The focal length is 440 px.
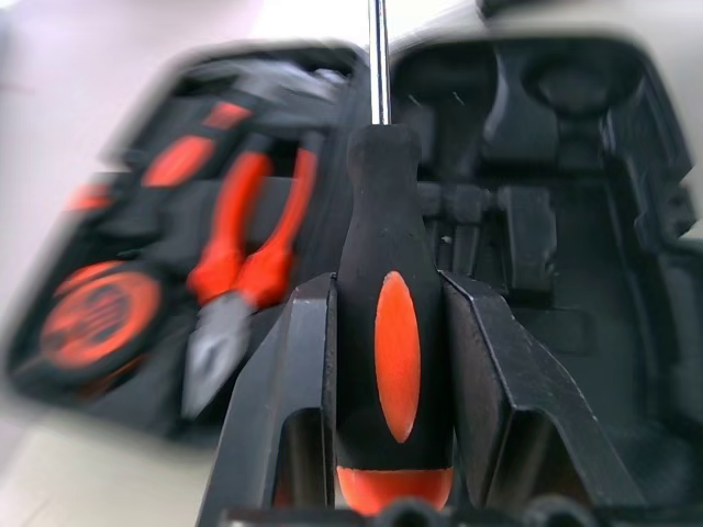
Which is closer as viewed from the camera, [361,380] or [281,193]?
[361,380]

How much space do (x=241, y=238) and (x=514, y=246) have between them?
12.8 centimetres

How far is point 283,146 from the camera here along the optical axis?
25.0 centimetres

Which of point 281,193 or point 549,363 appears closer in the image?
point 549,363

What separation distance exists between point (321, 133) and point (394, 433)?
20.0cm

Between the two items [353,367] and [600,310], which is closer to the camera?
[353,367]

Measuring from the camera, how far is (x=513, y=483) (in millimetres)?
61

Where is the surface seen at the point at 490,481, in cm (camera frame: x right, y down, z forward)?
(2.0, 3.1, 6.2)

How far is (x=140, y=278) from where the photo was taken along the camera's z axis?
0.206 m

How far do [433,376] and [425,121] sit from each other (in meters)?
0.194

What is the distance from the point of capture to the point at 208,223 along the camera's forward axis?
8.66 inches

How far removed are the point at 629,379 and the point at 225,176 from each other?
21.0 cm

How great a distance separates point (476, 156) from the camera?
21.7 cm

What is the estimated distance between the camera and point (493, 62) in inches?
9.95

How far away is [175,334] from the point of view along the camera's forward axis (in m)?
0.191

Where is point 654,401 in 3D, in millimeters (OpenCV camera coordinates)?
(105, 47, 147)

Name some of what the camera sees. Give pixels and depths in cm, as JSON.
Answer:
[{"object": "black-and-orange handle", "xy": [394, 363], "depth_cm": 7.5}]

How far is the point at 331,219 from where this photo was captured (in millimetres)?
201
